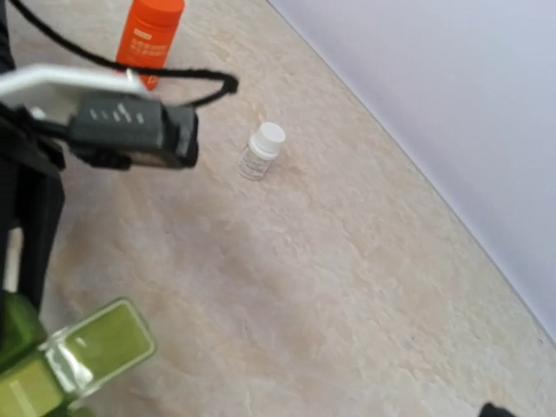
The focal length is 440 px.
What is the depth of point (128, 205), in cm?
38.4
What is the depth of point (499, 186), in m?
0.596
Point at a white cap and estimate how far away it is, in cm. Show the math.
Position in the image: (269, 138)
Endpoints: (261, 151), (275, 124)
Span in the image = √((275 - 261)² + (151 - 124)²) = 30 px
Actual span ≈ 3.1 cm
Depth = focal length · actual span / span in the image = 440 · 3.1 / 30 = 45.5 cm
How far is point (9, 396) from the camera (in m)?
0.160
